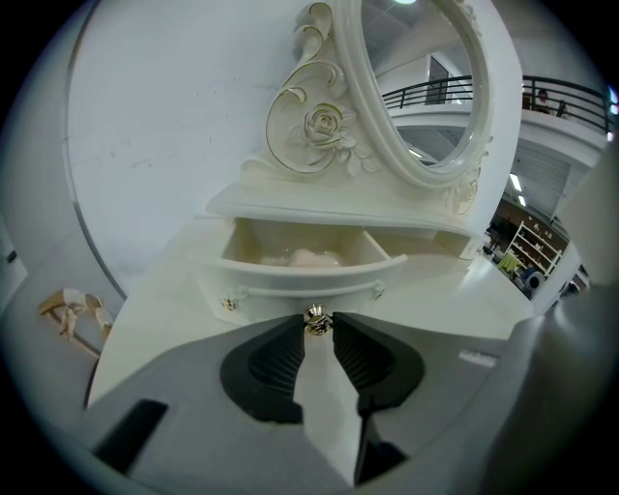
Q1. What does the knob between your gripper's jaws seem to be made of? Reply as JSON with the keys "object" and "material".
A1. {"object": "knob", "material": "gold-coloured metal"}

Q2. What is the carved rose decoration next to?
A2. The carved rose is next to the oval mirror, on its left side.

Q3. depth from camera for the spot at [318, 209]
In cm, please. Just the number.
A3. 13.8

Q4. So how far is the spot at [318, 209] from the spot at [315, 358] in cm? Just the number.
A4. 13.5

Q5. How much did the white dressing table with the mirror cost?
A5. I can't tell what the dressing table cost from a photo.

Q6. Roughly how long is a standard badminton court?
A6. A standard badminton court is about 13.4 metres long.

